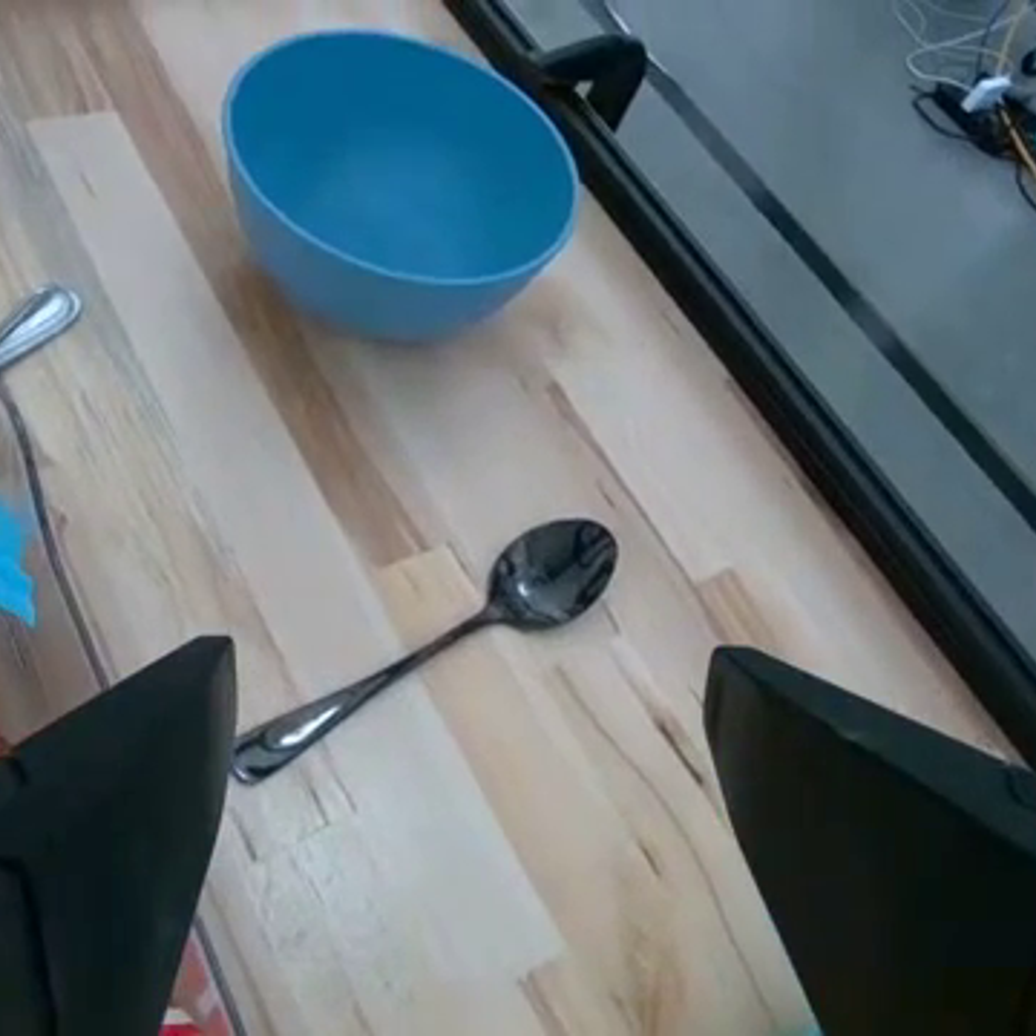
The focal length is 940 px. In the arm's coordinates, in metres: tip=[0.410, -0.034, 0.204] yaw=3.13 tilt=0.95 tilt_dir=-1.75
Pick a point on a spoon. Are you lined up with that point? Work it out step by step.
Spoon: pixel (551, 576)
Spot straight below the gripper: (264, 951)
Offset right in the image ≈ 0.097 m
Offset up in the image ≈ 0.132 m
Image right, in the arm's axes = (cos(yaw), sin(yaw)) = (cos(3.13), sin(3.13)) = (-1.000, 0.012)
Image up, in the arm's axes = (-sin(yaw), cos(yaw)) = (-0.012, -1.000)
Move = offset right × image right + offset up × image up = 0.097 × (-1.000, 0.012) + 0.132 × (-0.012, -1.000) = (-0.099, -0.131) m
New position = tip + move = (0.410, -0.034) + (-0.099, -0.131) = (0.311, -0.165) m
Length of the move = √((-0.099)² + (-0.131)²) = 0.164 m
Lined up (within 0.02 m)? 0.164 ≥ 0.02, so no
